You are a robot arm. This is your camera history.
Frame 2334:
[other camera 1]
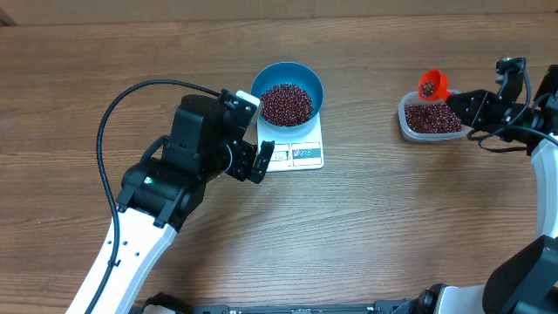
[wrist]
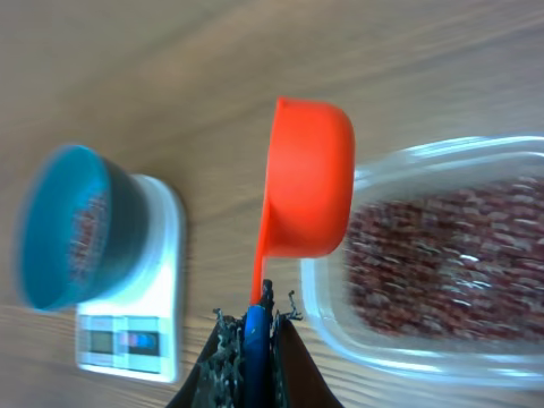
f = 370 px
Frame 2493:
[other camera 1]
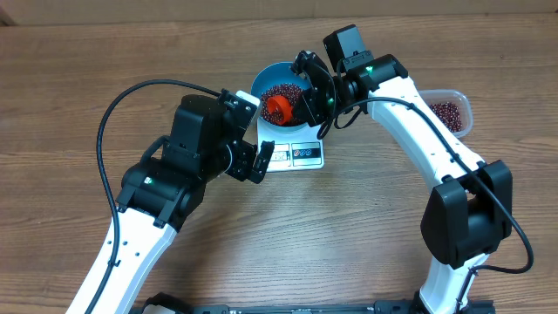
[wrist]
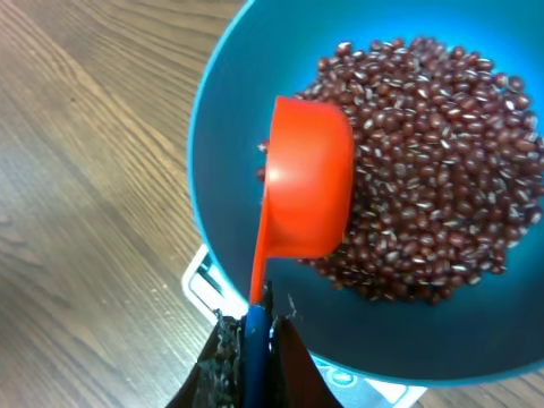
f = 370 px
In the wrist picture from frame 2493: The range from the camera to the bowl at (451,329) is 5.7 in.
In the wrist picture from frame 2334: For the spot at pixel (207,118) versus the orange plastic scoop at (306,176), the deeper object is the spot at pixel (207,118).
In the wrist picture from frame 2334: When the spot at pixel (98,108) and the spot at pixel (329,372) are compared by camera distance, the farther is the spot at pixel (98,108).
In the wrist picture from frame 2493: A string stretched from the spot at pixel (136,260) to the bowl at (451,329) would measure 9.0 in.
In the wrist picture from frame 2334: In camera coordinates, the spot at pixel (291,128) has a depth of 4.9 in.
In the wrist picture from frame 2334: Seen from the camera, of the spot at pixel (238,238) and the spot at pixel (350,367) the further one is the spot at pixel (238,238).
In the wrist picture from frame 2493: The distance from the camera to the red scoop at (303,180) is 4.7 in.
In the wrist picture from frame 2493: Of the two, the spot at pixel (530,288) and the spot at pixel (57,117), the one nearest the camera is the spot at pixel (530,288).
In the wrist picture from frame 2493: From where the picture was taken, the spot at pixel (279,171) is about 4.7 in away.
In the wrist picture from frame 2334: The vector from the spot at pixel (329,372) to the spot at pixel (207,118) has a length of 11.7 in.
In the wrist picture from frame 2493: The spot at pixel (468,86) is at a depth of 6.7 in.
